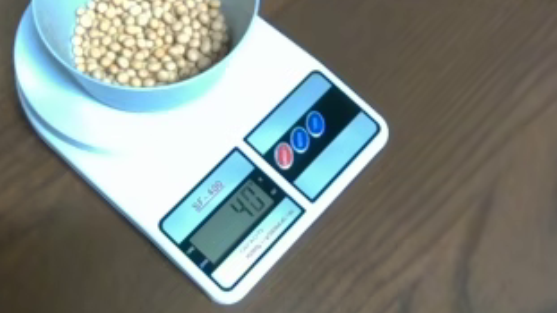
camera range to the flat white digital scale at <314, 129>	364 millimeters
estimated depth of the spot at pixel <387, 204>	369 millimeters
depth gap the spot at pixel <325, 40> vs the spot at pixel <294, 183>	67 millimeters
